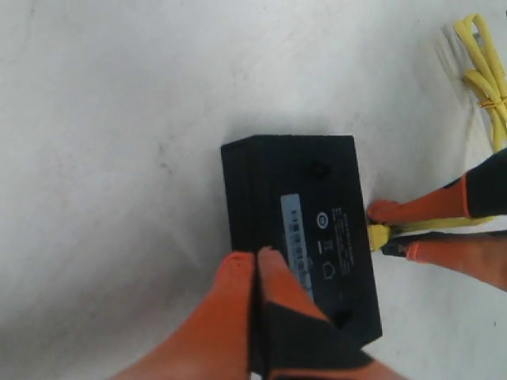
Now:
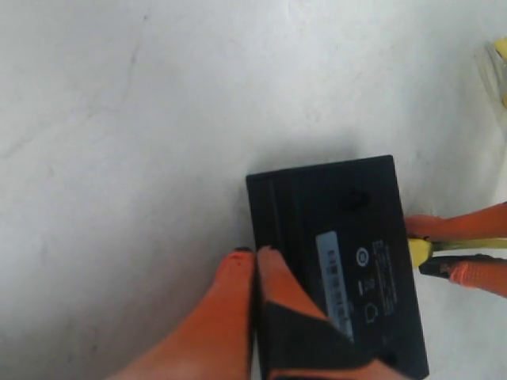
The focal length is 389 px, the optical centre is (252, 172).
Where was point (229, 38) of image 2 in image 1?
out of view
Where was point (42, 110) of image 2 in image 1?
out of view
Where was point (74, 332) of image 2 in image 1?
out of view
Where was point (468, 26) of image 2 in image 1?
[423, 6]
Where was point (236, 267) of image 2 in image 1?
on the gripper
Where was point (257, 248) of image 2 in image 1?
on the gripper
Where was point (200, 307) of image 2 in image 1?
on the gripper
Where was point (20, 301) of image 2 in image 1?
out of view
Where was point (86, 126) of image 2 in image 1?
out of view
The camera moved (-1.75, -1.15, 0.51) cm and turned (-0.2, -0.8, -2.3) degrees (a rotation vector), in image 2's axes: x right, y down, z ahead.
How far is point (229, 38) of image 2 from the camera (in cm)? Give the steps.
In image 1: out of view, so can't triangulate
Depth ≈ 12.9 cm
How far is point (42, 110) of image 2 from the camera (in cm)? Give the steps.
In image 1: out of view, so can't triangulate
Depth ≈ 9.3 cm
